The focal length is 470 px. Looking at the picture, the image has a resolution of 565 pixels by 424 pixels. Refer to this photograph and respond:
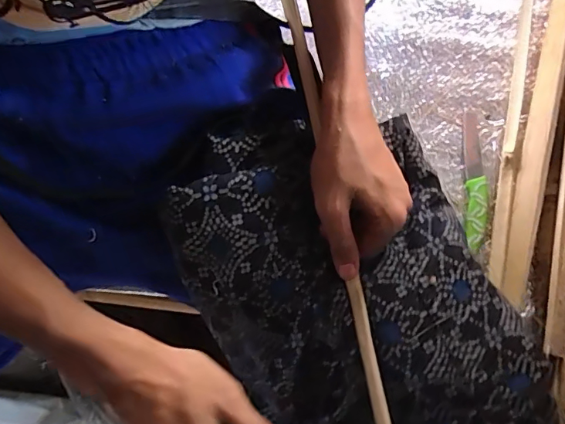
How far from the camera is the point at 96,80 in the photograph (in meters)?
0.349

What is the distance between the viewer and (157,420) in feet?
1.102

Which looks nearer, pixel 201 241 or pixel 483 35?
pixel 201 241

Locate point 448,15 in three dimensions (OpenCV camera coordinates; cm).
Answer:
(20.8, -24.5, 56.5)

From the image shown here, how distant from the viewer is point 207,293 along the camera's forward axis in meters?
0.379

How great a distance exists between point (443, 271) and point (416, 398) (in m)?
0.100

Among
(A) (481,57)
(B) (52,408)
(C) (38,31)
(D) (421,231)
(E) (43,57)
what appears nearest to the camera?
(C) (38,31)

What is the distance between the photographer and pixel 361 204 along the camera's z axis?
33.6 cm

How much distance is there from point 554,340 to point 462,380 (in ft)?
0.488

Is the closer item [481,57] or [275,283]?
[275,283]

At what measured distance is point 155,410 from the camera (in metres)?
0.334

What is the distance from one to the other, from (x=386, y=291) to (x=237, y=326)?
0.122 meters

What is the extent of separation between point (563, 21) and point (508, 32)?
63mm

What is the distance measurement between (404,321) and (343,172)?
12.8 cm

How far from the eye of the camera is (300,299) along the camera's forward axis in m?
0.362

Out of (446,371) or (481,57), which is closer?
(446,371)

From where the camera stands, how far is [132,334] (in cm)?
34.1

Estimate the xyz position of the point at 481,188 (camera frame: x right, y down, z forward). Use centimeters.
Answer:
(22.3, -2.6, 50.5)

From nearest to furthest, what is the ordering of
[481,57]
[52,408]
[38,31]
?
[38,31] → [481,57] → [52,408]

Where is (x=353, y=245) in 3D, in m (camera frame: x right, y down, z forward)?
(0.054, 0.025, 0.350)

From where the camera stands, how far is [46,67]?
13.35 inches

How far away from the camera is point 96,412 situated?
0.656m

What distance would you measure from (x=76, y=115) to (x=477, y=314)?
1.096ft
